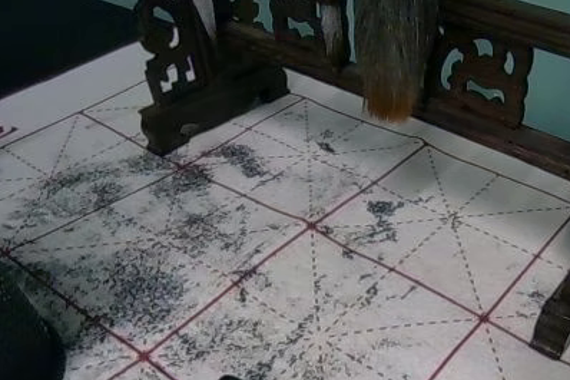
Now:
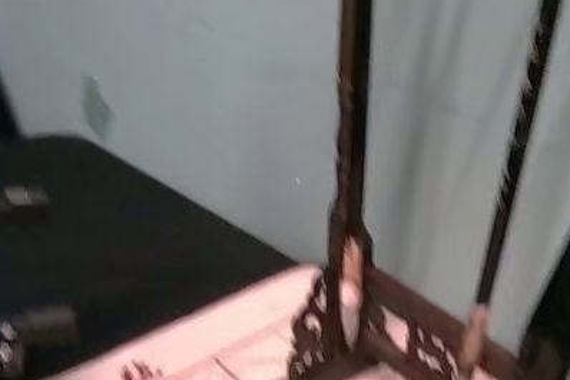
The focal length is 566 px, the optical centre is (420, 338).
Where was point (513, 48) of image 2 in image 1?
out of view
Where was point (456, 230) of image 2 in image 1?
out of view
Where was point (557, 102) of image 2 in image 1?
out of view
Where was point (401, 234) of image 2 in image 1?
out of view
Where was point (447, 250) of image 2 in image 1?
out of view
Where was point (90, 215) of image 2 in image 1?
out of view
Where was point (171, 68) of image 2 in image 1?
out of view
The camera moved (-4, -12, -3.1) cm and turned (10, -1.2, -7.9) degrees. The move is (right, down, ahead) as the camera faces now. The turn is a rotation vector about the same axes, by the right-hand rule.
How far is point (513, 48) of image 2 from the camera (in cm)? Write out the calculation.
In image 1: out of view, so can't triangulate
Depth ≈ 31.9 cm
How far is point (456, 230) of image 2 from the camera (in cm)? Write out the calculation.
In image 1: out of view, so can't triangulate
Depth ≈ 40.2 cm
